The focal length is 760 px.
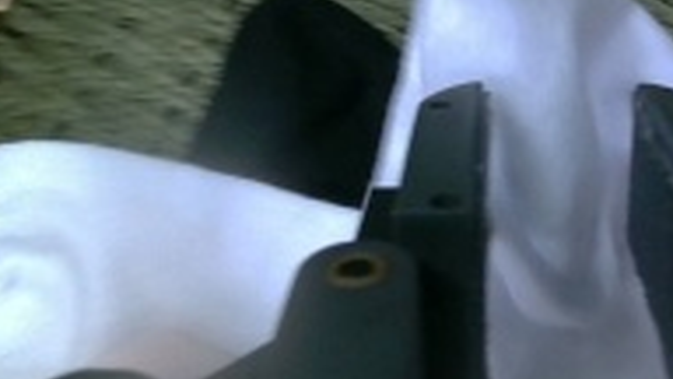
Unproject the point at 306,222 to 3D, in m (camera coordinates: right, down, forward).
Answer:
(-0.005, 0.006, 0.146)

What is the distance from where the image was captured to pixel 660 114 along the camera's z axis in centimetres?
8.9

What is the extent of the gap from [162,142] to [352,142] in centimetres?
4.8

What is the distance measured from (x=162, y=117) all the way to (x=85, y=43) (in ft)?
0.100

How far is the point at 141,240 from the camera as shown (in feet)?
0.520

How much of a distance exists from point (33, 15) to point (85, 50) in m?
0.019

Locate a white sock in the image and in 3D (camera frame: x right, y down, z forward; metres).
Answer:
[548,117], at (0.032, -0.011, 0.113)

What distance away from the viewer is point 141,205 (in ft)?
0.530

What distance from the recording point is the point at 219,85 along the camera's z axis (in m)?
0.181

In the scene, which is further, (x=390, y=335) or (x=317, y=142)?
(x=317, y=142)

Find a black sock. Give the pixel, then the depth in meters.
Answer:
(303, 92), 0.172 meters

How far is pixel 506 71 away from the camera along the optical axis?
11.9 centimetres

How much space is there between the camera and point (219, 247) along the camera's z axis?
0.153 m

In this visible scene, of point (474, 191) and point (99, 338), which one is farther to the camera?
point (99, 338)

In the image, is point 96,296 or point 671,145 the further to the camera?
point 96,296

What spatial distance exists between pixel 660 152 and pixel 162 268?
0.102 m

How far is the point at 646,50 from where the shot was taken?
12.1cm

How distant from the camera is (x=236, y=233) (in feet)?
0.501

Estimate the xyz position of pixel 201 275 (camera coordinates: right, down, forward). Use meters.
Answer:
(-0.024, 0.015, 0.153)
